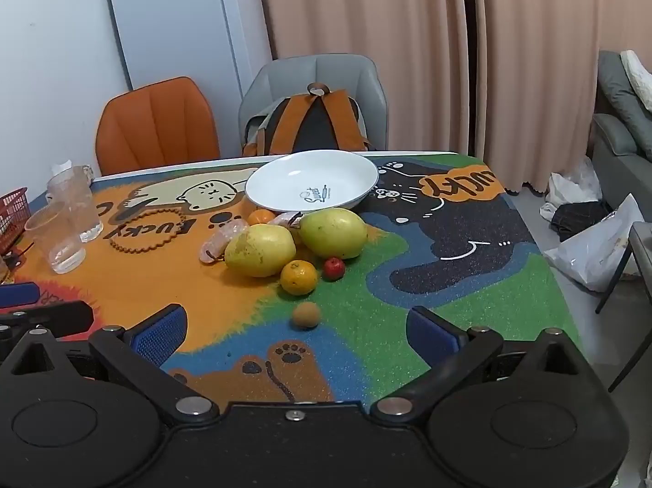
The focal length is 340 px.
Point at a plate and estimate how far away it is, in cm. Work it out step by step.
Pixel: (312, 180)
Opposite edges: (245, 185), (378, 175)
Apparent size = √((378 − 245)² + (185 − 175)²) = 133 px
Physical size ≈ 20.5 cm
Distance = focal length × physical size ÷ apparent size = 340 × 20.5 ÷ 133 = 52.4 cm
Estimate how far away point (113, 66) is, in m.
1.16
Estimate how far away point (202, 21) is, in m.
1.08
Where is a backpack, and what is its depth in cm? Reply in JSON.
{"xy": [322, 118], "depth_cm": 91.0}
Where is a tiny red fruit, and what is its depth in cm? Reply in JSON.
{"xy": [334, 267], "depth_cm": 37.6}
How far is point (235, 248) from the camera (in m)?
0.38
